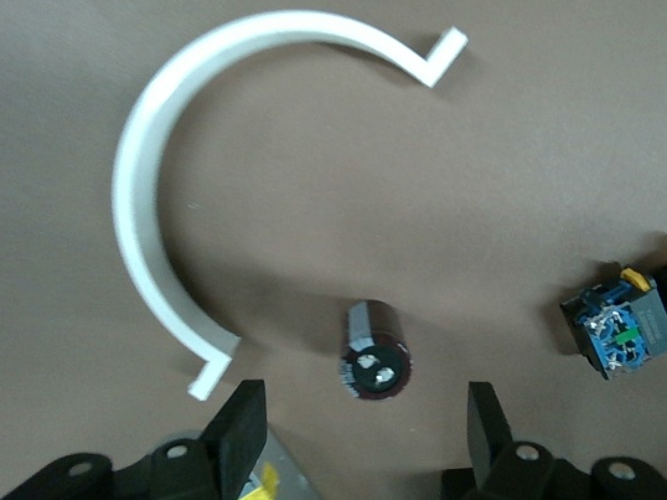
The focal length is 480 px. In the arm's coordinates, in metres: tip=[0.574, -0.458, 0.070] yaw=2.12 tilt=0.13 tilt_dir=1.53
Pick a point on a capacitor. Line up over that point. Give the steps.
Capacitor: pixel (376, 356)
Where the gripper would land: (361, 378)
Gap right in the picture ≈ 0.006 m
Gap up in the picture ≈ 0.009 m
Picture right, in the arm's axes = (cos(yaw), sin(yaw)) = (cos(2.12), sin(2.12)) = (-0.522, 0.853)
Picture up, in the arm's axes = (-sin(yaw), cos(yaw)) = (-0.853, -0.522)
Move = gap right * picture right + gap up * picture up = 0.006 * (-0.522, 0.853) + 0.009 * (-0.853, -0.522) = (-0.011, 0.000) m
Goal = tip + move = (0.574, -0.458) + (-0.011, 0.000) = (0.563, -0.458) m
Length of the move = sqrt((-0.011)^2 + 0.000^2) = 0.011 m
Lined up already (within 0.02 m)? 0.011 < 0.02, so yes
